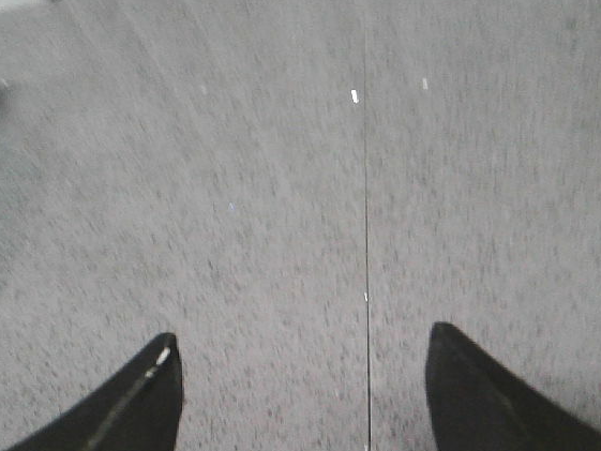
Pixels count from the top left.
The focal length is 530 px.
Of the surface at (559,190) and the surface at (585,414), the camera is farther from the surface at (559,190).
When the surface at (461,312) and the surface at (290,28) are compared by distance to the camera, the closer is the surface at (461,312).
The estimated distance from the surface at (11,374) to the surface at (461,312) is 13in.
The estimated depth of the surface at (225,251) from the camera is 16in.
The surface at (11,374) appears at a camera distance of 16in.
